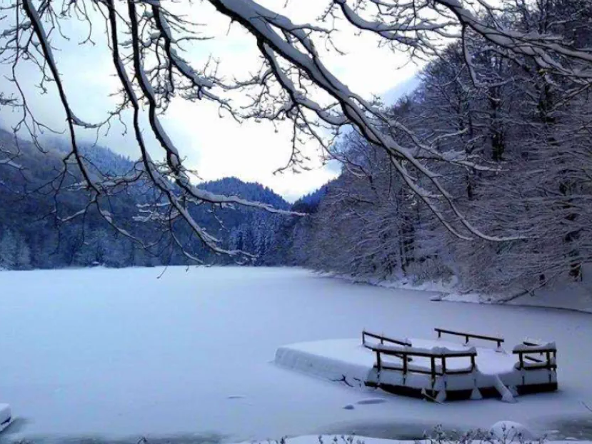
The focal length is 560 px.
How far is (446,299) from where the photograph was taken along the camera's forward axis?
24.0m

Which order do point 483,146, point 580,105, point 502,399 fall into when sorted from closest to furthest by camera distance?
point 502,399
point 580,105
point 483,146

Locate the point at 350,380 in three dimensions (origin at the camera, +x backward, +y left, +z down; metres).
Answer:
(-9.60, -0.93, 2.71)

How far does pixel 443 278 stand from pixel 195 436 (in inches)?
924

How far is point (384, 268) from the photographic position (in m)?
35.5

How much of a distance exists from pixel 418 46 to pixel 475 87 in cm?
54

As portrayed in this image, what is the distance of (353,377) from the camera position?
9.57m

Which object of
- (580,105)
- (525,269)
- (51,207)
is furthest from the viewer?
(525,269)

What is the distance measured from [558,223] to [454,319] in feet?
17.8

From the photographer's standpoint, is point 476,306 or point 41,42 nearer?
point 41,42

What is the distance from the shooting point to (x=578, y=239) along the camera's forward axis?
753 inches

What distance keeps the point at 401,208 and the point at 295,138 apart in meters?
26.6

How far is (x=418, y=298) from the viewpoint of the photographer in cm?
2497

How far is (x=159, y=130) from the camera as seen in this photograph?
11.5ft

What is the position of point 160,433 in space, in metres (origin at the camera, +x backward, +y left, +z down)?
(-7.11, 1.71, 2.67)

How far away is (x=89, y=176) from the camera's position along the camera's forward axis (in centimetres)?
345

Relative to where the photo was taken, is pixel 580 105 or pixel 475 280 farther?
pixel 475 280

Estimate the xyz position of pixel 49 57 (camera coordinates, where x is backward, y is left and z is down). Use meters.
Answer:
(-3.05, 1.33, -0.89)

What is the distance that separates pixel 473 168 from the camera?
137 inches

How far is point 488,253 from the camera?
74.6 feet

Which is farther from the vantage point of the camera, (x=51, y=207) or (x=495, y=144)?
(x=495, y=144)

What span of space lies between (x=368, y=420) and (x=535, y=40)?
581 centimetres

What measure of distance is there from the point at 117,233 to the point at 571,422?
6.22 meters
